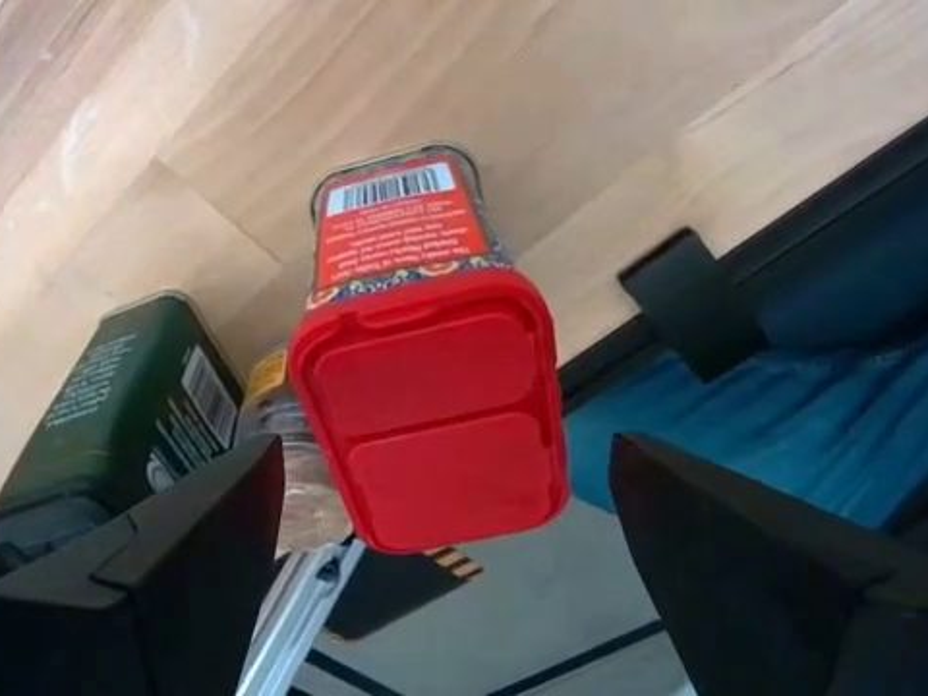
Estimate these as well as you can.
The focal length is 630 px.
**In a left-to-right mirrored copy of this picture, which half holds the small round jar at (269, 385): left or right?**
Right.

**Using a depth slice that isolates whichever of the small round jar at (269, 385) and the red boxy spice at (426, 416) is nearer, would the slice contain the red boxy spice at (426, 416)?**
Yes.

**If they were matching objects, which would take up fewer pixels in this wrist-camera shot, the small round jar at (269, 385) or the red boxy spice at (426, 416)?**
The small round jar.

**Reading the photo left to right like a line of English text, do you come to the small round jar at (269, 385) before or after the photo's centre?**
Before.

